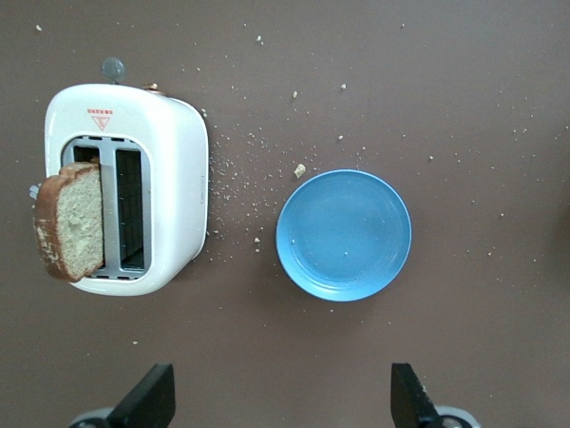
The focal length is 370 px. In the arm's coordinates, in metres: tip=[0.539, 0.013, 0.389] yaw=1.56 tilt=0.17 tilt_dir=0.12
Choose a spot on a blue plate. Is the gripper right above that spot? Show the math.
Blue plate: pixel (345, 236)
Spot straight below the gripper: (293, 209)
Error right in the picture ≈ 0.076 m
Error up in the picture ≈ -0.044 m
Picture right, in the arm's axes = (cos(yaw), sin(yaw)) = (cos(1.56), sin(1.56)) = (0.011, 1.000)
Picture up, in the arm's axes = (-sin(yaw), cos(yaw)) = (-1.000, 0.011)
Move = error right · picture right + error up · picture up = 0.076 · (0.011, 1.000) + (-0.044) · (-1.000, 0.011) = (0.045, 0.076) m
New position = tip + move = (0.539, 0.013) + (0.045, 0.076) = (0.584, 0.089) m
Distance to move = √(0.045² + 0.076²) = 0.088 m
Lined up (within 0.02 m)? 0.088 ≥ 0.02, so no
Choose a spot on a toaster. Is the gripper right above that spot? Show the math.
Toaster: pixel (170, 182)
Spot straight below the gripper: (293, 209)
Error right in the picture ≈ -0.124 m
Error up in the picture ≈ 0.059 m
Picture right, in the arm's axes = (cos(yaw), sin(yaw)) = (cos(1.56), sin(1.56)) = (0.011, 1.000)
Picture up, in the arm's axes = (-sin(yaw), cos(yaw)) = (-1.000, 0.011)
Move = error right · picture right + error up · picture up = -0.124 · (0.011, 1.000) + 0.059 · (-1.000, 0.011) = (-0.060, -0.123) m
New position = tip + move = (0.539, 0.013) + (-0.060, -0.123) = (0.479, -0.110) m
Distance to move = √((-0.060)² + (-0.123)²) = 0.137 m
Lined up (within 0.02 m)? 0.137 ≥ 0.02, so no
